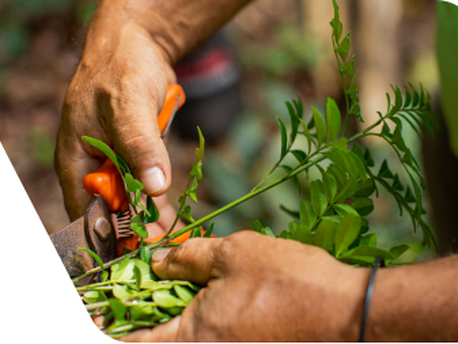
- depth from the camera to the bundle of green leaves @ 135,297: 0.288 m.
